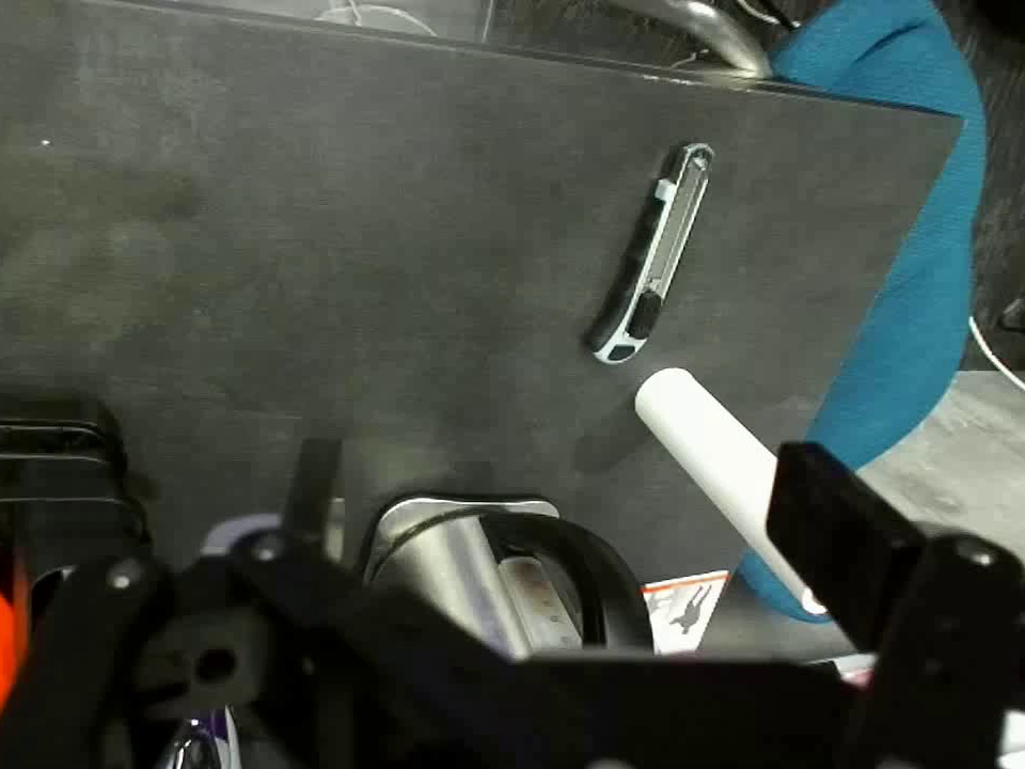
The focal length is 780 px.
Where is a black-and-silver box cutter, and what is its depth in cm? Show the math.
Position in the image: (656, 263)
Opposite edges: (606, 363), (703, 143)
Size in the image = √((703 − 606)² + (363 − 143)²) = 240 px
Actual size ≈ 16.2 cm
Depth = focal length × actual size / size in the image = 780 × 16.2 / 240 = 52.6 cm
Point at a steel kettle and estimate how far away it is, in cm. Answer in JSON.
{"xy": [452, 577], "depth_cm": 58.5}
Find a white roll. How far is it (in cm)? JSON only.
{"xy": [719, 458], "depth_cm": 55.9}
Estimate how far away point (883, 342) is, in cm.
128.5
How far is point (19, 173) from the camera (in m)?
0.407
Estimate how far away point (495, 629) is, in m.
0.543
